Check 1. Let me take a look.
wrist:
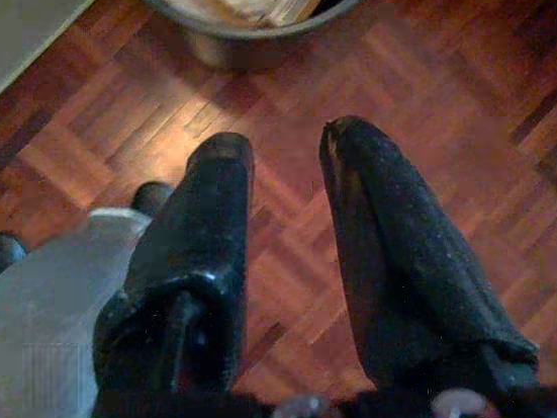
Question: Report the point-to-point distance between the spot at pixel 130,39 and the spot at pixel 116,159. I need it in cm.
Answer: 18.0

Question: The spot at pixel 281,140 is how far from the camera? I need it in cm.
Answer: 64.5

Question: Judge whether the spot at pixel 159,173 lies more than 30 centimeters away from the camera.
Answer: yes

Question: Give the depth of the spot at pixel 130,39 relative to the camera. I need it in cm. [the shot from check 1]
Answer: 59.9

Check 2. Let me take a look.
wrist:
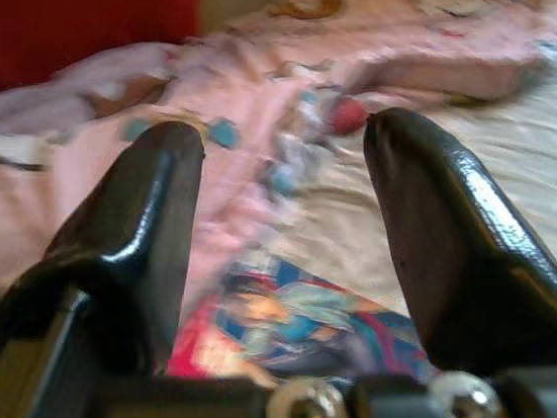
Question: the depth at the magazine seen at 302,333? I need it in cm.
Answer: 34.8

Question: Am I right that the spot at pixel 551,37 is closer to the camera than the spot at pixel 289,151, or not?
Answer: no

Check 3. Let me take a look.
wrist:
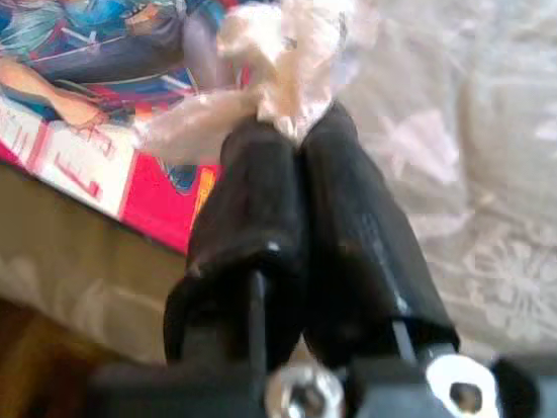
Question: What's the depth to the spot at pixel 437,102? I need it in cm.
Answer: 21.6

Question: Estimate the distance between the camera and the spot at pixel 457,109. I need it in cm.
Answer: 21.6

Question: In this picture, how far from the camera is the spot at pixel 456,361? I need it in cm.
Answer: 7.1

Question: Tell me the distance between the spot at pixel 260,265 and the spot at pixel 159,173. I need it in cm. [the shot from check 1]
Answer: 21.4

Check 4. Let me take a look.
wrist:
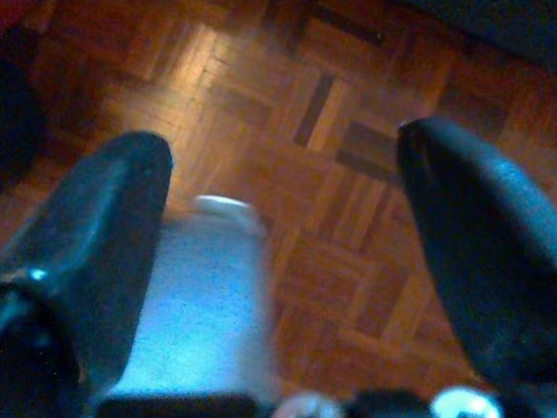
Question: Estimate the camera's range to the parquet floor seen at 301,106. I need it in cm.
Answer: 67.4

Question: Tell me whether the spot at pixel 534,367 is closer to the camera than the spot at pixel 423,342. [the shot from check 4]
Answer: yes

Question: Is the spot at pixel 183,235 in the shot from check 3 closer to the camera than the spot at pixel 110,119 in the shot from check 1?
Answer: yes

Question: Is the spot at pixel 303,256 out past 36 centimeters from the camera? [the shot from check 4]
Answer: yes

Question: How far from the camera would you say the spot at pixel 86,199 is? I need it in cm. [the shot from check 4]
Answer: 6.3

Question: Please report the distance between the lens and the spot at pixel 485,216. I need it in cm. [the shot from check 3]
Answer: 20.0

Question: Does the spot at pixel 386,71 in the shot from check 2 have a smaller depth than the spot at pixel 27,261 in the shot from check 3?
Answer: no

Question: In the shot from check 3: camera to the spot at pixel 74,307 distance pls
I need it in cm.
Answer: 19.6

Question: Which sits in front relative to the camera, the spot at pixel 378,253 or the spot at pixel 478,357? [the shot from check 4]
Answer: spot at pixel 478,357

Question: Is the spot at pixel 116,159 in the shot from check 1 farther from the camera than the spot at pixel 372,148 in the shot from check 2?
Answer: yes

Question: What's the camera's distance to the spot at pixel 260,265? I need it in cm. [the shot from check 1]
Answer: 65.7

